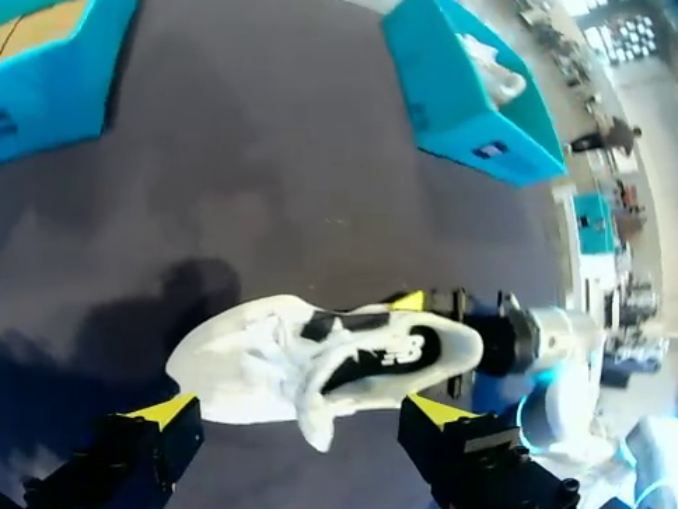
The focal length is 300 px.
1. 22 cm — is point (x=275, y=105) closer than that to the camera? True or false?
false
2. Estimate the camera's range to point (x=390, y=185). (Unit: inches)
Roughly 14.9 in.
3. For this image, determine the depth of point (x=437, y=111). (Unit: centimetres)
37.1 cm.
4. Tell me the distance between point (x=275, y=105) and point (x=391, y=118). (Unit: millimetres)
Somewhere around 177 mm.
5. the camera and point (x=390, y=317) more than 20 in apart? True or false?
false
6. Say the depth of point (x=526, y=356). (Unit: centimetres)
25.9 cm or so.
